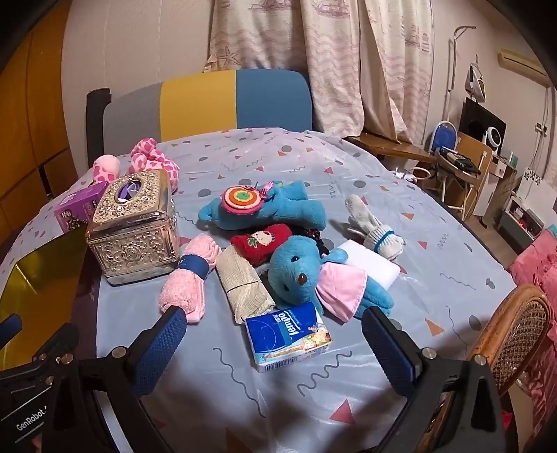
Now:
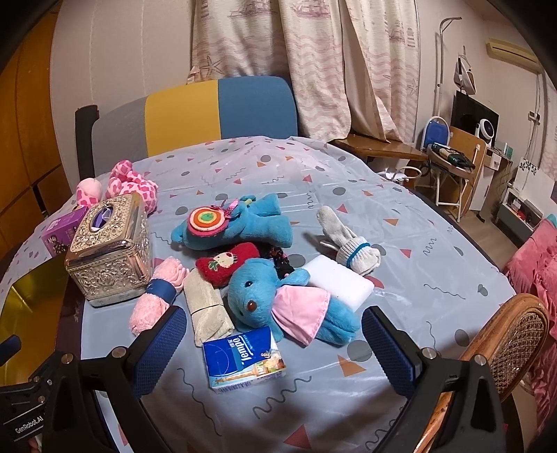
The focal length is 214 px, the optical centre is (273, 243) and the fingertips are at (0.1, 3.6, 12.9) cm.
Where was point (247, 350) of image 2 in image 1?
[294, 324]
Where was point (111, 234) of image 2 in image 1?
[143, 205]
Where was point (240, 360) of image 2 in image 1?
[288, 335]
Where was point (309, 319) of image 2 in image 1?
[350, 295]
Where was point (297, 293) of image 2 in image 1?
[339, 270]
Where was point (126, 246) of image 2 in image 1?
[160, 218]
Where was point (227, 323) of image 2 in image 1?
[268, 300]
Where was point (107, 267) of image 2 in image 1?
[135, 240]
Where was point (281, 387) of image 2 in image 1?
[324, 363]
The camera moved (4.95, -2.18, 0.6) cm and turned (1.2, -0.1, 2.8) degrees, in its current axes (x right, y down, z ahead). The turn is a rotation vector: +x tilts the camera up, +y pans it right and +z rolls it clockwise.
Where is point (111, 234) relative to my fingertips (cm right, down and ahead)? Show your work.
Same point in image 1: (143, 205)
Lens distortion: too large to triangulate
Depth ~ 21.9 cm
Right of the camera ~ -21.0 cm
Down from the camera ~ -1.2 cm
Offset = (right, down, depth) - fingertips = (-21.0, -1.2, 21.9) - (0.1, 3.6, 12.9) = (-21.1, -4.8, 9.0) cm
If I closed now, would that point be between the fingertips? no
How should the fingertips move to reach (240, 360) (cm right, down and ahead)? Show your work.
Same point in image 1: (288, 335)
Lens distortion: too large to triangulate
Depth ~ 17.9 cm
Right of the camera ~ -3.2 cm
Down from the camera ~ 11.1 cm
Offset = (right, down, depth) - fingertips = (-3.2, 11.1, 17.9) - (0.1, 3.6, 12.9) = (-3.3, 7.5, 5.0) cm
If I closed now, would that point be between the fingertips? no
